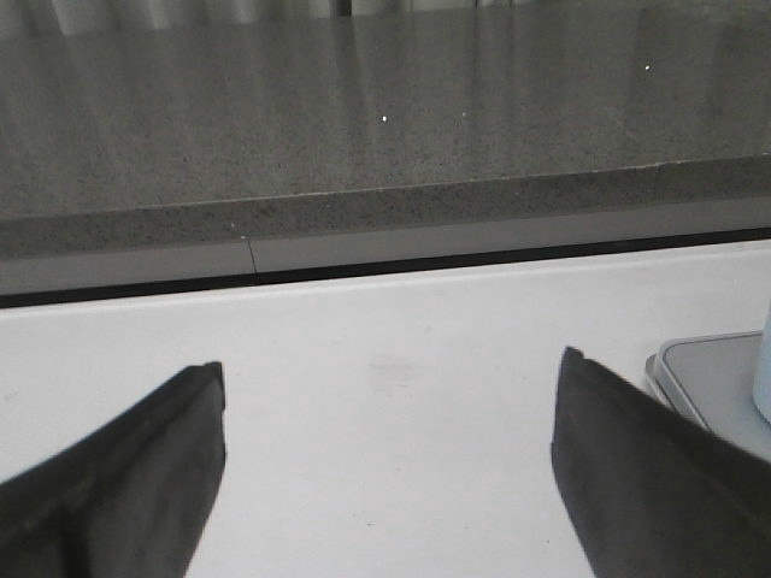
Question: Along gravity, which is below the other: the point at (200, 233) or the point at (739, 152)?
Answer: the point at (200, 233)

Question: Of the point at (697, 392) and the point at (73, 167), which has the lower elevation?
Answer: the point at (697, 392)

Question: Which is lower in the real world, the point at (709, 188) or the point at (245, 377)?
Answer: the point at (245, 377)

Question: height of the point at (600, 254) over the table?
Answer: 0.0 cm

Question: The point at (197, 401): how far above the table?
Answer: 27.2 cm

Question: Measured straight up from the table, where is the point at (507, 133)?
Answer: 9.3 cm

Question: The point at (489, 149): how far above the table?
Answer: 9.4 cm

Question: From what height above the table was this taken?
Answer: 34.9 cm

